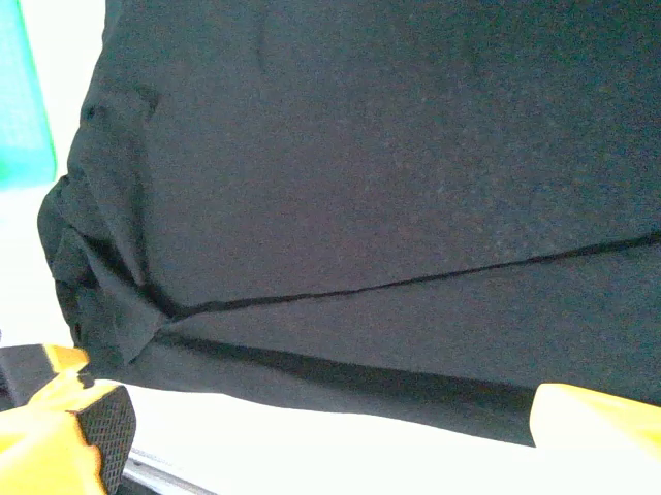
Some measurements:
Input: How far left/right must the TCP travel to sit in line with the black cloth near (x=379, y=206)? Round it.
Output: Roughly 3 cm to the right for the black cloth near (x=379, y=206).
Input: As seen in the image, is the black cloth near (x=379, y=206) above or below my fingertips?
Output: In the image, the black cloth near (x=379, y=206) is above the fingertips.
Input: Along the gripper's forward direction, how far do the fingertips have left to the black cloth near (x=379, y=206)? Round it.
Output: It's 18 cm.
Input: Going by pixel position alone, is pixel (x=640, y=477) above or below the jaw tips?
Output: Pixel (x=640, y=477) appears below the jaw tips in the picture.
